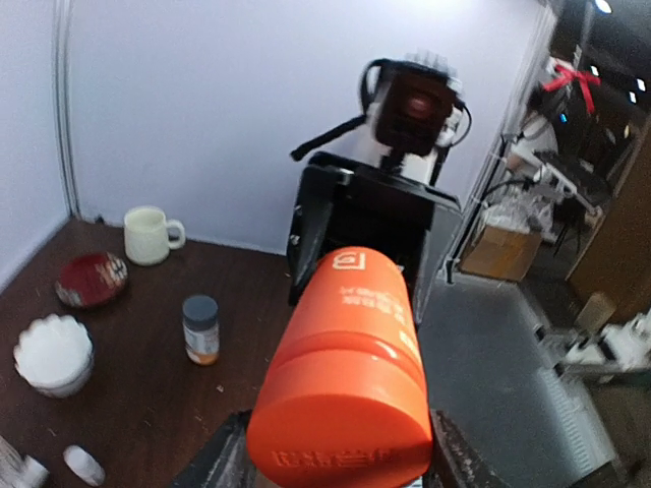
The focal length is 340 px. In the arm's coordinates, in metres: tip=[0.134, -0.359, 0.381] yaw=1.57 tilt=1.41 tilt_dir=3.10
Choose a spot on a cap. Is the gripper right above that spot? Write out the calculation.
Cap: at (199, 307)
Where the gripper would land: (338, 431)
Gap right in the picture ≈ -0.142 m
Gap up in the picture ≈ 0.287 m
Picture right, in the arm's axes = (cos(yaw), sin(yaw)) = (cos(1.57), sin(1.57)) = (0.001, 1.000)
Picture up, in the arm's axes = (-sin(yaw), cos(yaw)) = (-1.000, 0.001)
Move = gap right * picture right + gap up * picture up = -0.142 * (0.001, 1.000) + 0.287 * (-1.000, 0.001) = (-0.287, -0.142) m
Goal = tip + move = (0.134, -0.359) + (-0.287, -0.142) = (-0.153, -0.501) m
Distance to move = sqrt((-0.287)^2 + (-0.142)^2) = 0.320 m
Lined up (within 0.02 m)? 0.320 >= 0.02, so no
